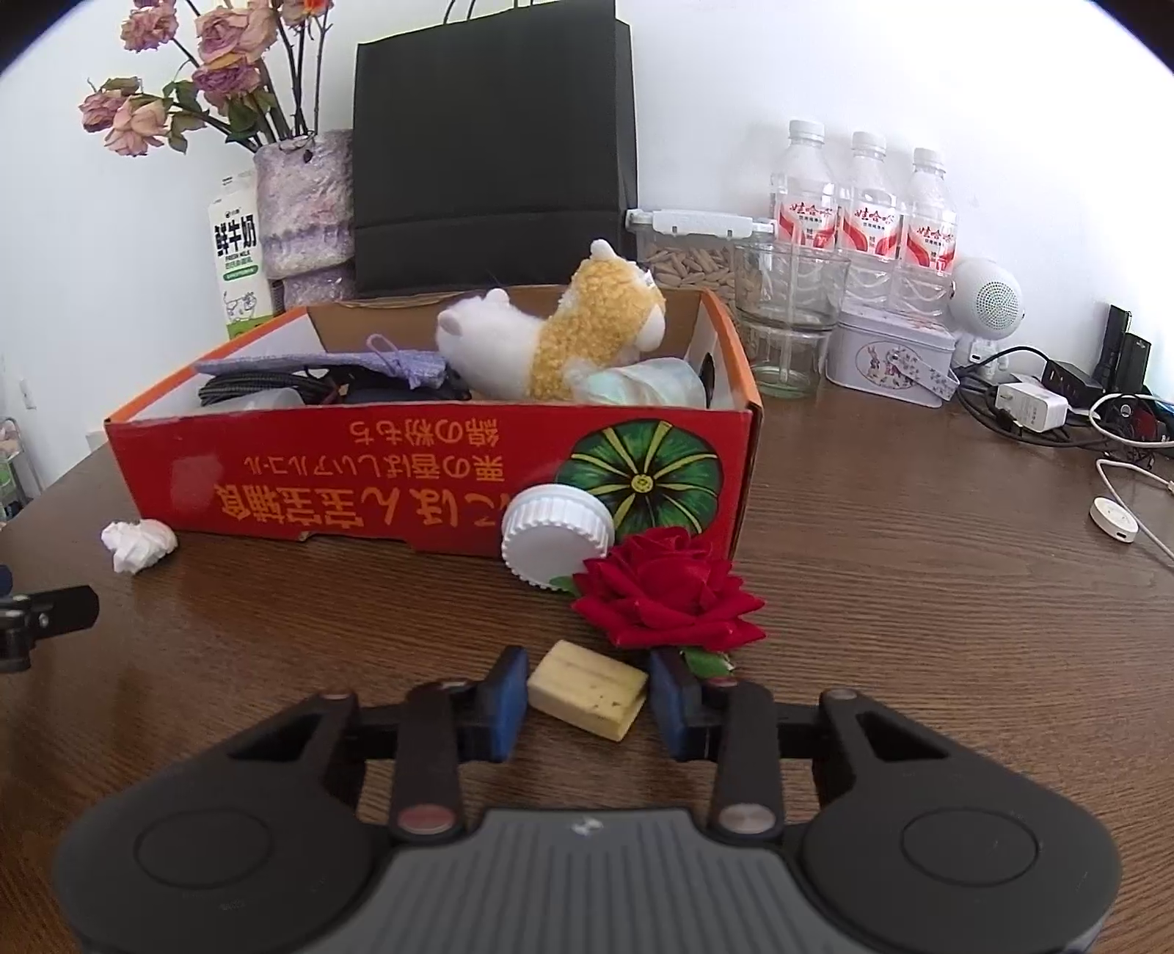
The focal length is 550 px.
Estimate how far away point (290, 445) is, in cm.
19.7
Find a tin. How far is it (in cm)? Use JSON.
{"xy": [886, 349], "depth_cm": 36.9}
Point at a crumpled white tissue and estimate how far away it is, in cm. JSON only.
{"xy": [139, 542], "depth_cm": 20.5}
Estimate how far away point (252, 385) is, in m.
0.252
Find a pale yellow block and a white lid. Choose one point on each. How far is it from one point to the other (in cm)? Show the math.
Pale yellow block: pixel (587, 685), depth ≈ 14.2 cm
White lid: pixel (554, 530), depth ≈ 18.3 cm
Offset across the image ≈ 4.3 cm
Depth offset = 18.3 - 14.2 = 4.1 cm
Straight-line distance = √(offset across the image² + depth offset²) = √(4.3² + 4.1²) = 5.9 cm
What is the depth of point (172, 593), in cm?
20.4
